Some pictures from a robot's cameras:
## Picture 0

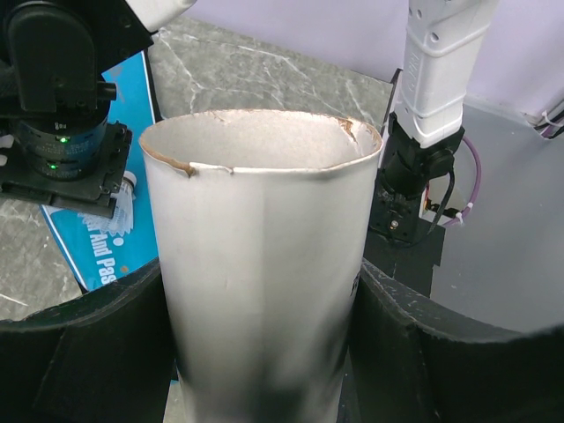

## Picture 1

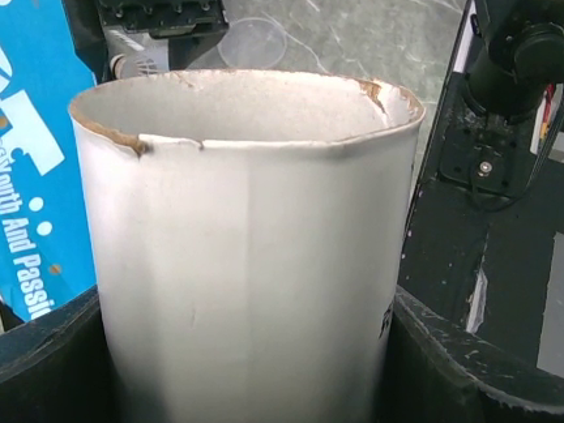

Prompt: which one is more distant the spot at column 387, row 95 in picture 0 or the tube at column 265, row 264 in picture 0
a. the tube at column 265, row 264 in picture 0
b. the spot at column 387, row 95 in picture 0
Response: b.

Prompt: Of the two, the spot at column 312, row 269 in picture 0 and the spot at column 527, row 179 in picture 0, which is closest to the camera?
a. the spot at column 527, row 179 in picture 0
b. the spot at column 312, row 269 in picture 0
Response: b.

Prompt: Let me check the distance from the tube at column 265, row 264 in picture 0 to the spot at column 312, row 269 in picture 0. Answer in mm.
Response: 13 mm

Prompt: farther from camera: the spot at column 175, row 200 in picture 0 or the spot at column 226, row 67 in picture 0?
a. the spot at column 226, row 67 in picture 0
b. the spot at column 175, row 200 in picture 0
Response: a.

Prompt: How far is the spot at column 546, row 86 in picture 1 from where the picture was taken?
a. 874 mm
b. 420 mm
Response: b.

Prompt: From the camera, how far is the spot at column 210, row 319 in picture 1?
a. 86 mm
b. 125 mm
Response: a.

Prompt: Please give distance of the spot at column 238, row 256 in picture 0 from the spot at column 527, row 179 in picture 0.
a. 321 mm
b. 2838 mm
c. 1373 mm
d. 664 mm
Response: d.

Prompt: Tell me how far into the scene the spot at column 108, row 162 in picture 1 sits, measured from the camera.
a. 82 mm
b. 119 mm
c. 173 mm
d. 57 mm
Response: a.

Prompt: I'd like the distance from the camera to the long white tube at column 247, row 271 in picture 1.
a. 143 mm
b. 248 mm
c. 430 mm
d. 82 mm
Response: d.

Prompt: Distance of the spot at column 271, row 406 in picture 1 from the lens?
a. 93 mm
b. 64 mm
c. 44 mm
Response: a.

